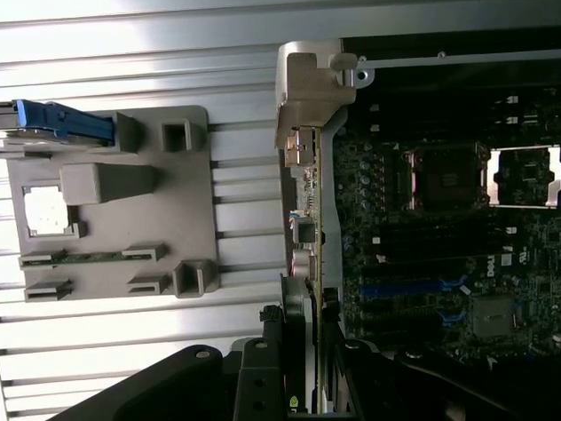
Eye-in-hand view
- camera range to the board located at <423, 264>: 38.3 centimeters.
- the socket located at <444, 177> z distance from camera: 37.4 centimeters.
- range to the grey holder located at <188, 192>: 38.5 centimeters.
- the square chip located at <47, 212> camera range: 36.8 centimeters.
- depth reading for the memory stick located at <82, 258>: 37.7 centimeters.
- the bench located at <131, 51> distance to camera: 36.9 centimeters.
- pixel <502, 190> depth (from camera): 37.9 centimeters.
